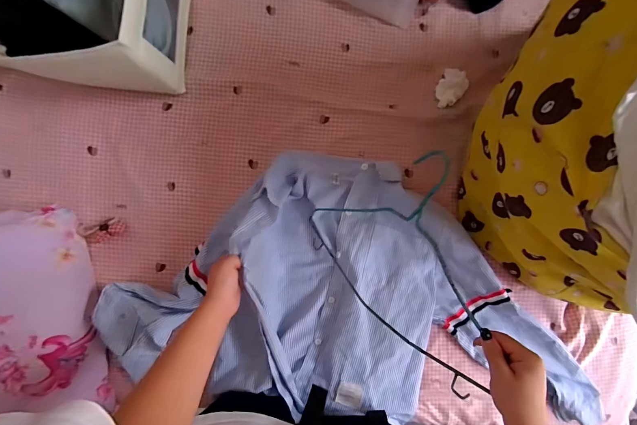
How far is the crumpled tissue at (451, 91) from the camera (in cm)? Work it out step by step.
Endpoints: (451, 68), (451, 107)
Physical span ≈ 8.0 cm
Span in pixels = 107 - 68 = 39 px
Focal length ≈ 320 px
Distance = focal length · physical span / span in pixels = 320 · 8.0 / 39 = 65.6 cm
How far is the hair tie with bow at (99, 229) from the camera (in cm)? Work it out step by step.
Endpoints: (82, 237), (125, 223)
Physical span ≈ 8.6 cm
Span in pixels = √((125 - 82)² + (237 - 223)²) = 45 px
Distance = focal length · physical span / span in pixels = 320 · 8.6 / 45 = 61.2 cm
